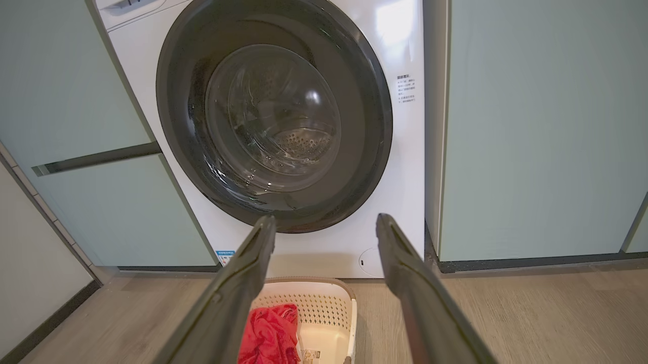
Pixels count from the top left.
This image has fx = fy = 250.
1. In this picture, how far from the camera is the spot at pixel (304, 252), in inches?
approximately 26.8 in
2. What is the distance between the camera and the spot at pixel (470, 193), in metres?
approximately 0.524 m
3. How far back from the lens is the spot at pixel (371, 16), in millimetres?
approximately 395 mm
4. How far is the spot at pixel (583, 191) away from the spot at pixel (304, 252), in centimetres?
approximately 64.5 cm
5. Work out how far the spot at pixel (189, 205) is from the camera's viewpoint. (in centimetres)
approximately 67.6 cm
